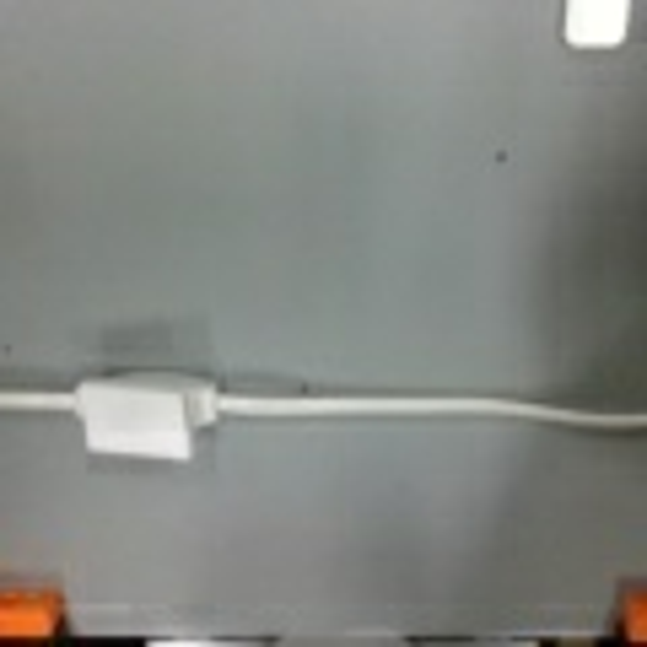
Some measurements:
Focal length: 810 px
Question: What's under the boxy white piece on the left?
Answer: a flat grey surface

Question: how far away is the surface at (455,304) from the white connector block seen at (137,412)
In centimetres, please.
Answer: ~13.5 cm

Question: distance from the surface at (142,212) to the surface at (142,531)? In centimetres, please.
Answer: ~14.7 cm

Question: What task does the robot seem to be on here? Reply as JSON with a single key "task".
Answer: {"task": "cable handling"}

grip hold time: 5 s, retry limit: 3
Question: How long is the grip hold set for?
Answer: 5 s

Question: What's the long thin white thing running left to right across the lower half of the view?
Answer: It's a white cable.

